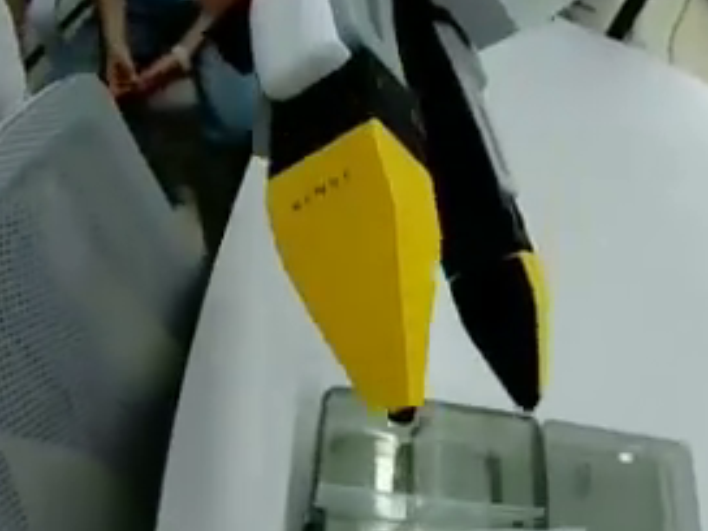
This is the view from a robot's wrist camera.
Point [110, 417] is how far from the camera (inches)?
10.8
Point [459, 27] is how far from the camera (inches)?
6.9
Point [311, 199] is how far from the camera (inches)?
3.4
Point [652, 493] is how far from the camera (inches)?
10.7
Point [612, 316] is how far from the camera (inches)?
14.9
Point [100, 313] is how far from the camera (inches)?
10.7
